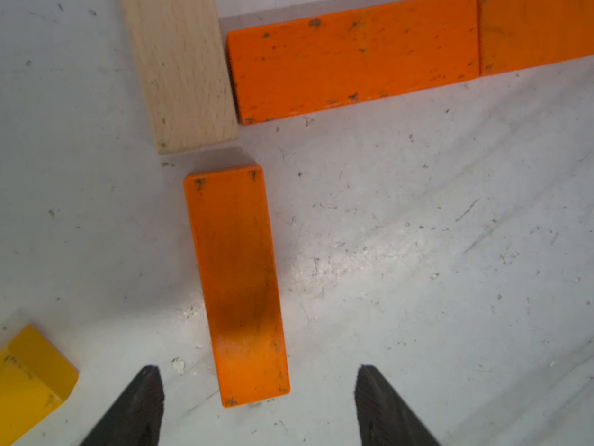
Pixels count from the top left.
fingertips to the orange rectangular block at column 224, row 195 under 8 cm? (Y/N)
Y
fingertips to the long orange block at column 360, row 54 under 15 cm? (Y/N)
Y
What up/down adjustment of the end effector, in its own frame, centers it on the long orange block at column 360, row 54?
up by 8.0 cm
